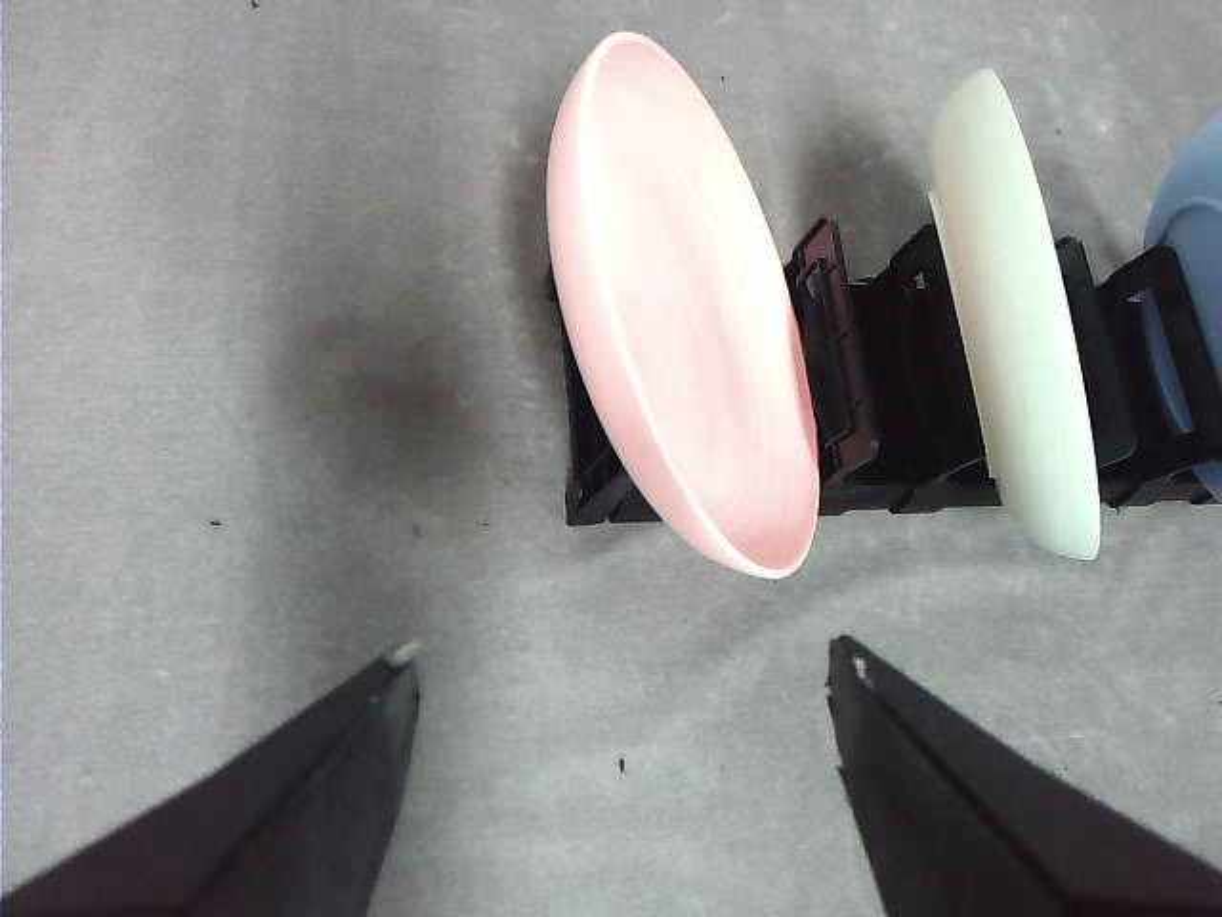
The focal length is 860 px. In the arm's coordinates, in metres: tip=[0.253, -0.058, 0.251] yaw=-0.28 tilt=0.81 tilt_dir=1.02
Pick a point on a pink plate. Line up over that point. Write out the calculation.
Pink plate: pixel (676, 310)
Spot straight below the gripper: (460, 777)
Offset right in the picture ≈ 0.060 m
Offset up in the picture ≈ 0.163 m
Picture right, in the arm's axes = (cos(yaw), sin(yaw)) = (cos(-0.28), sin(-0.28)) = (0.961, -0.276)
Picture up, in the arm's axes = (-sin(yaw), cos(yaw)) = (0.276, 0.961)
Move = offset right · picture right + offset up · picture up = 0.060 · (0.961, -0.276) + 0.163 · (0.276, 0.961) = (0.103, 0.140) m
New position = tip + move = (0.253, -0.058) + (0.103, 0.140) = (0.356, 0.082) m
Length of the move = √(0.103² + 0.140²) = 0.174 m
Lined up already (within 0.02 m)? 0.174 ≥ 0.02, so no
